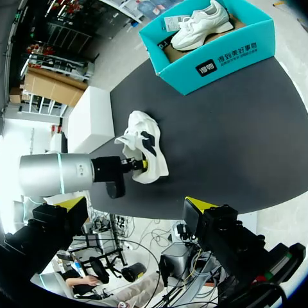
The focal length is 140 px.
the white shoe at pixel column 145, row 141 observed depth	17.8 in
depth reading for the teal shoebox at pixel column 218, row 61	10.8 in
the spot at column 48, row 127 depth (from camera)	145.3 in
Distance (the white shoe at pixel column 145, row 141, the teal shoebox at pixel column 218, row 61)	13.6 in
